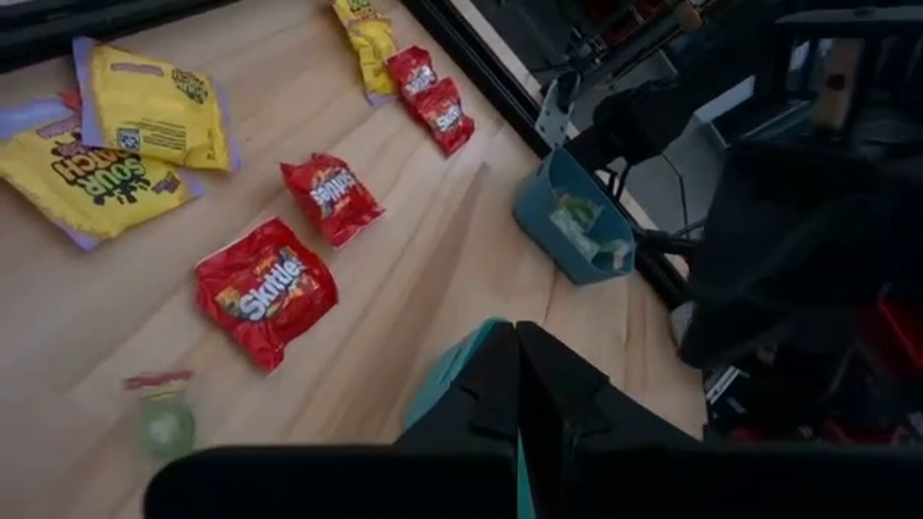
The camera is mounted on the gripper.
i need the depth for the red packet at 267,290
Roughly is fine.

The depth is 0.26 metres.

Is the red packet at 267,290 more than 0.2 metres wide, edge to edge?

no

